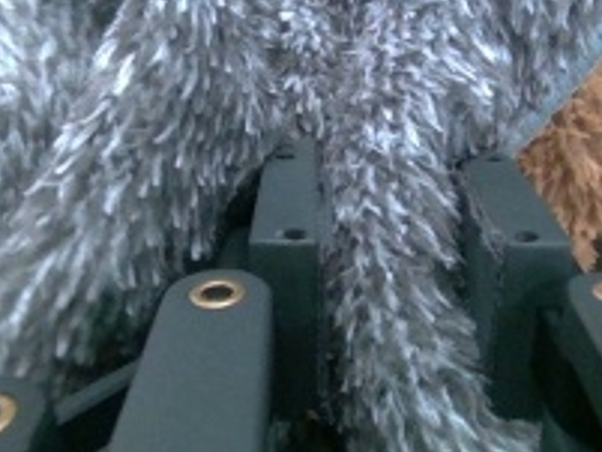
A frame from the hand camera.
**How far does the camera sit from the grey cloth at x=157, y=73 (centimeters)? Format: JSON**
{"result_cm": 9.2}

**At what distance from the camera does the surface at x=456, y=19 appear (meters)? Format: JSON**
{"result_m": 0.107}

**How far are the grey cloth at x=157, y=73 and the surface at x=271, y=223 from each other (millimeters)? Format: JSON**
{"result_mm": 27}

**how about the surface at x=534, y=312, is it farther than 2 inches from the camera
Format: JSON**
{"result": true}

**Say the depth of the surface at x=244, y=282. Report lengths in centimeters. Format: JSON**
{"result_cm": 8.1}

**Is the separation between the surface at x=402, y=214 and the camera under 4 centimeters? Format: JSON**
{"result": false}

